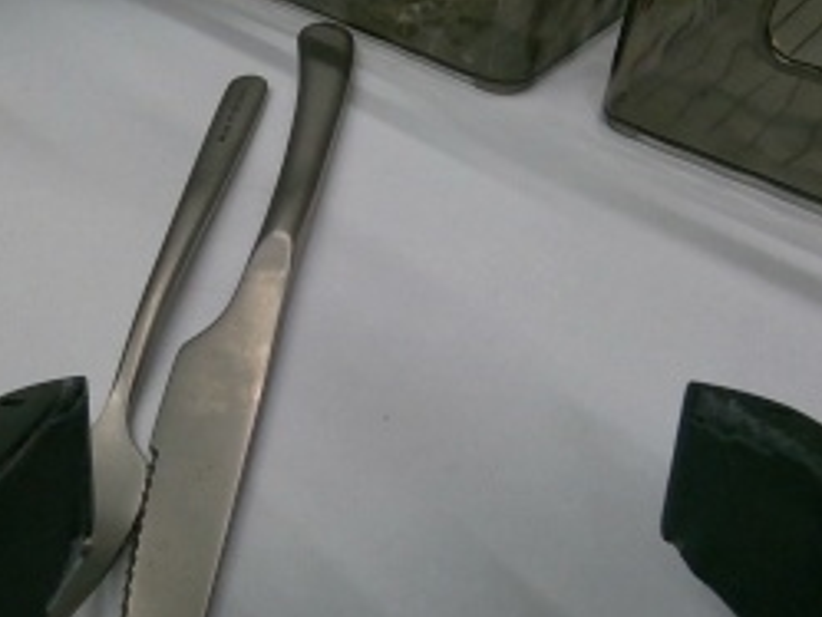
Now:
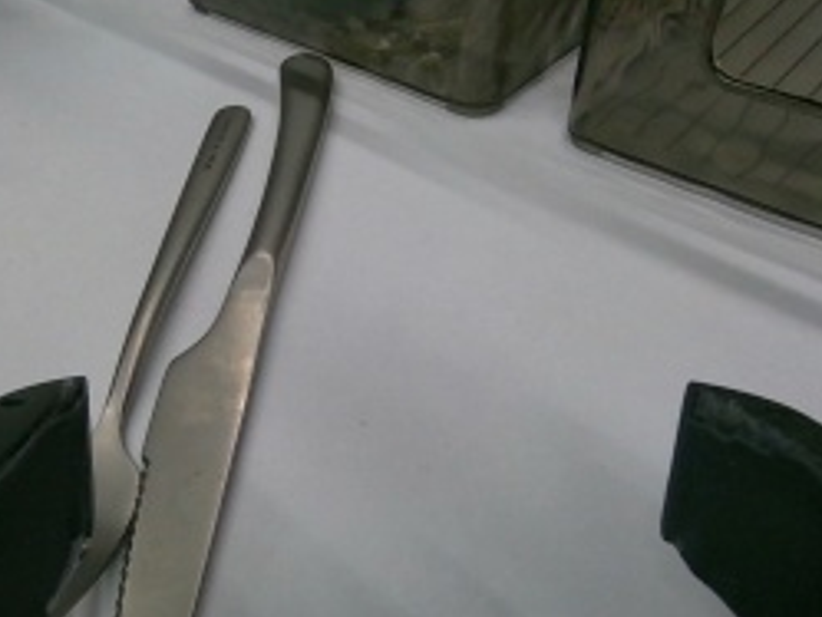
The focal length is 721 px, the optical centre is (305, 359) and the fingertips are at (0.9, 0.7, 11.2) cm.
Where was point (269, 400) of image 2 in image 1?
[285, 391]
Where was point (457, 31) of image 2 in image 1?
[490, 2]
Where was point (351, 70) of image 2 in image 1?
[374, 42]
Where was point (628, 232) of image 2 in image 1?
[667, 221]
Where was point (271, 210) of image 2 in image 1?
[288, 187]
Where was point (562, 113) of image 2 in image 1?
[597, 93]
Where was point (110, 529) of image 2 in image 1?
[116, 526]
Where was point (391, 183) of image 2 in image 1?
[416, 162]
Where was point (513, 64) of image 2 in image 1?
[546, 39]
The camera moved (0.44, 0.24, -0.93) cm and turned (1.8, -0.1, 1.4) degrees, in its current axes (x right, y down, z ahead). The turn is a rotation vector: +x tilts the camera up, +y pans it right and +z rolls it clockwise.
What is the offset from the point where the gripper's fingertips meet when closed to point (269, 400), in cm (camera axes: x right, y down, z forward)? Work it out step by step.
Same point in image 1: (285, 391)
Lens distortion: small
With the camera's turn undone = (285, 391) rotated by (-1.8, 0.1, -1.4) degrees = (287, 414)
Parallax in x = 287 - 269 = 18 px
Pixels from centre = 287 - 305 = -18 px
Depth = (focal length * move right - pixels from centre * move ahead) / parallax = (721 * 0.44 - (-18) * (-0.93)) / 18 = (317.24 - 16.74) / 18 = 300.5 / 18 = 16.7 cm
Right of the camera = (x - centre x) * depth / focal length = (269 - 305) * 16.7 / 721 = -0.8 cm
Down from the camera = (y - centre y) * depth / focal length = (400 - 359) * 16.7 / 721 = 0.9 cm
Offset = (right, down, depth) - fingertips = (-0.8, 0.9, 16.7) - (0.9, 0.7, 11.2) = (-1.7, 0.2, 5.5) cm
Between the fingers? no
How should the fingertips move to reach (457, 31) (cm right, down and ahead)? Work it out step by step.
Same point in image 1: (490, 2)
Lens distortion: small
With the camera's turn undone = (490, 2) rotated by (-1.8, 0.1, -1.4) degrees = (480, 25)
Parallax in x = 480 - 457 = 23 px
Pixels from centre = 480 - 305 = 175 px
Depth = (focal length * move right - pixels from centre * move ahead) / parallax = (721 * 0.44 - 175 * (-0.93)) / 23 = (317.24 - (-162.75)) / 23 = 479.99 / 23 = 20.9 cm
Right of the camera = (x - centre x) * depth / focal length = (457 - 305) * 20.9 / 721 = 4.4 cm
Down from the camera = (y - centre y) * depth / focal length = (31 - 359) * 20.9 / 721 = -9.5 cm
Offset = (right, down, depth) - fingertips = (4.4, -9.5, 20.9) - (0.9, 0.7, 11.2) = (3.5, -10.2, 9.7) cm
Between the fingers? no
